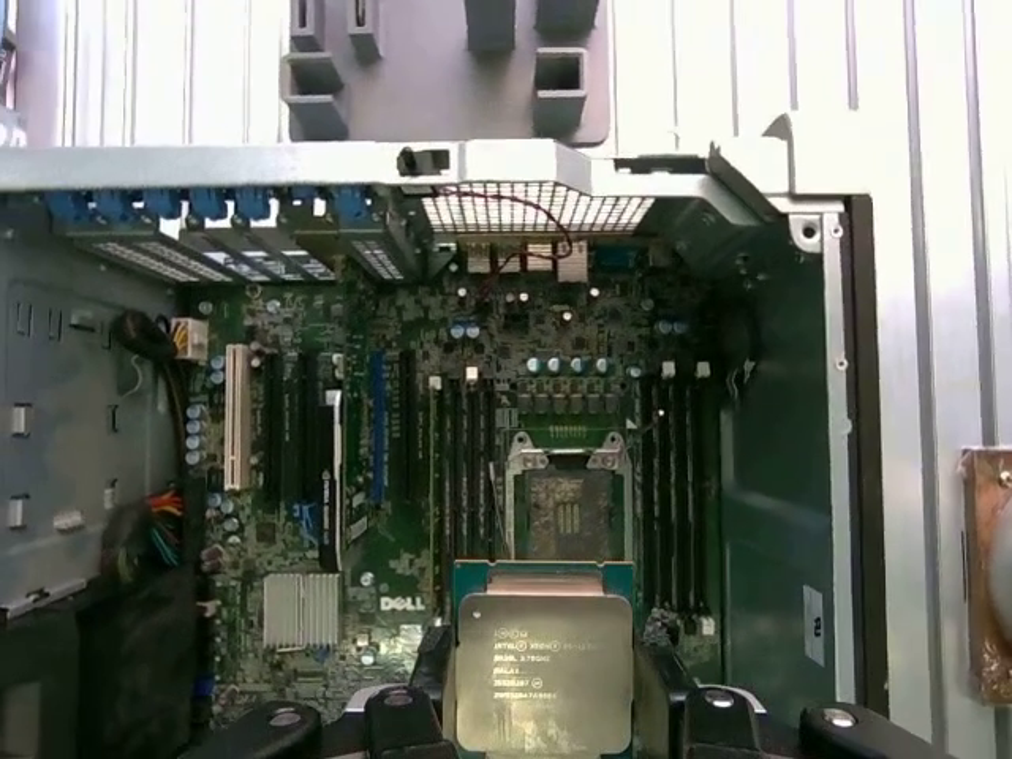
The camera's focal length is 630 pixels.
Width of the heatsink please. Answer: Around 0.044 m, I'd say.
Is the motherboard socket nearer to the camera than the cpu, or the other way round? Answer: The cpu sits closer.
